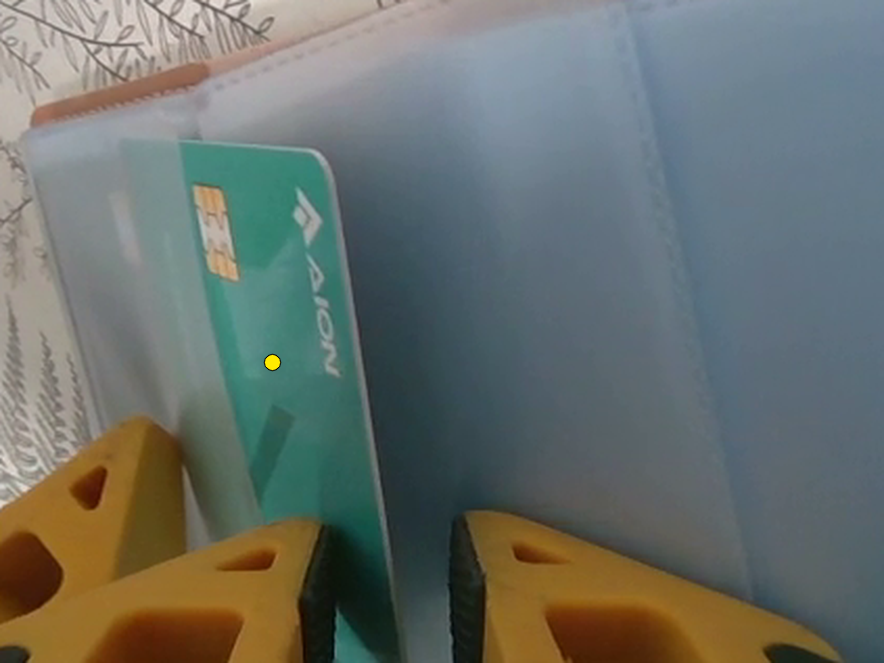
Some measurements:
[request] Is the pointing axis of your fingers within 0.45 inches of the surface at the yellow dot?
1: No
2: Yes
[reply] 1
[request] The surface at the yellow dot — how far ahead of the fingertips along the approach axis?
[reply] 0.3 inches
